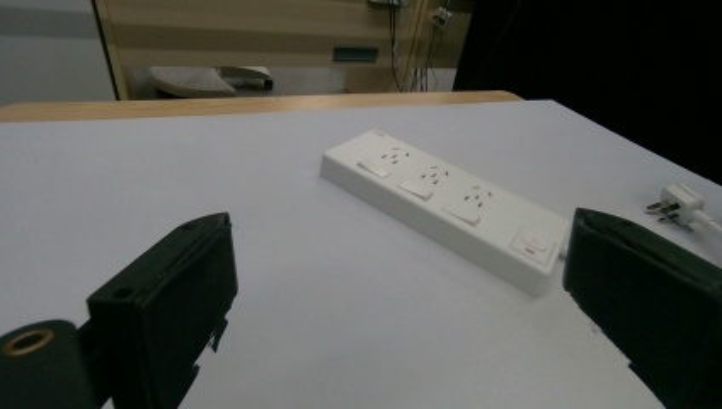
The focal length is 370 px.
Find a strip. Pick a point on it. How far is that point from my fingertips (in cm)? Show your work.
Where the fingertips would meet: at (392, 229), depth ≈ 11.4 cm
Strip: at (443, 200), depth ≈ 31.2 cm
Ahead = object depth − fingertip depth = 31.2 − 11.4 = 19.8 cm
Right of the fingertips ≈ 6.0 cm
Down from the fingertips ≈ -1.1 cm
Total distance = √(ahead² + right² + down²) = √(19.8² + 6.0² + (-1.1)²) = 20.7 cm
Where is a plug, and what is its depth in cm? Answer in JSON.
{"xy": [676, 203], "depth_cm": 38.1}
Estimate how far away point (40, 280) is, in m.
0.219
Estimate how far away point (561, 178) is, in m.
0.435
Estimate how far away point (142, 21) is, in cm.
120.7
